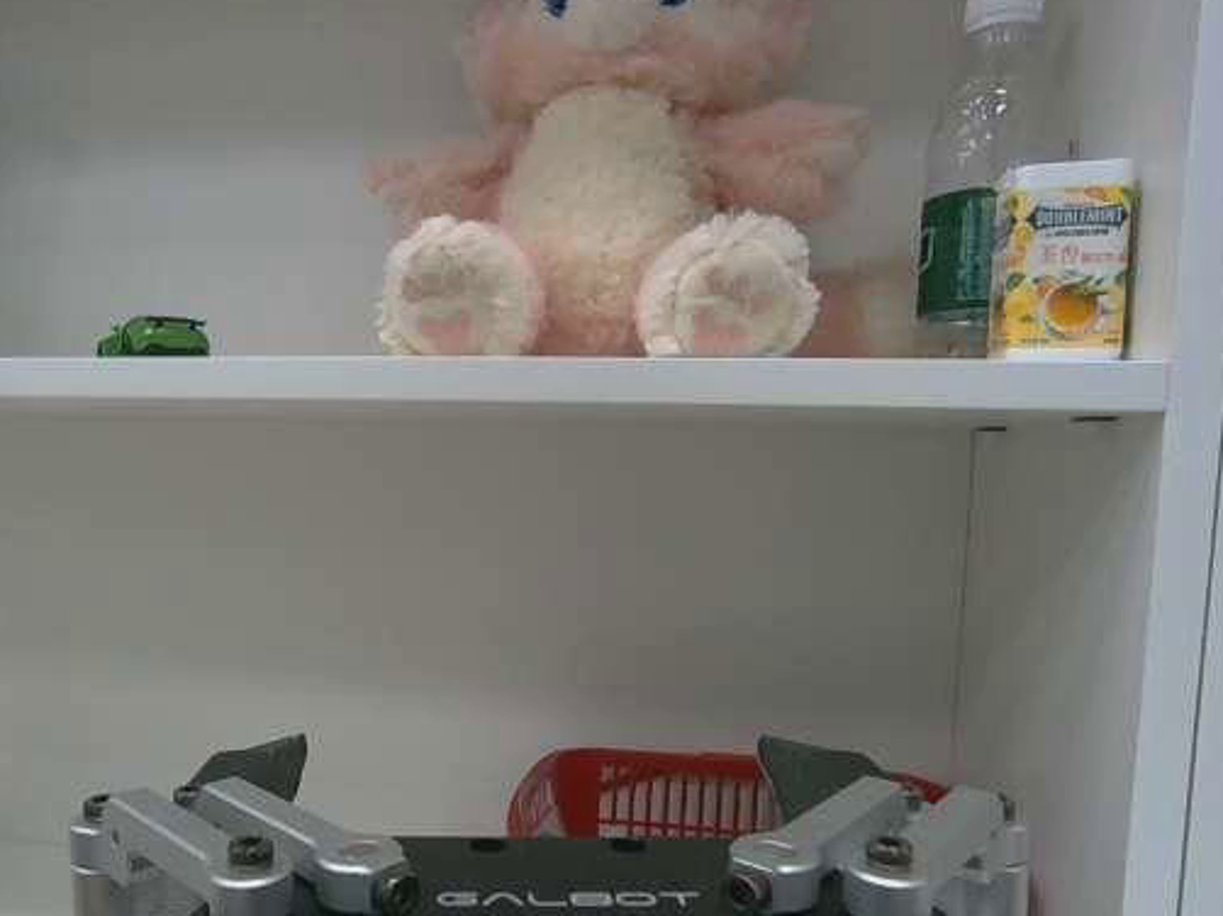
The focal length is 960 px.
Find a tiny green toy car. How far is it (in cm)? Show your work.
Pixel: (144, 334)
Opposite edges: (108, 337), (205, 337)
Size in pixels = 205 - 108 = 97 px
Actual size ≈ 4.8 cm
Depth = focal length · actual size / size in pixels = 960 · 4.8 / 97 = 47.5 cm
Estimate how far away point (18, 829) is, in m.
0.736
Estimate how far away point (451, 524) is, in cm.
64.4
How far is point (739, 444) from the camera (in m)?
0.601
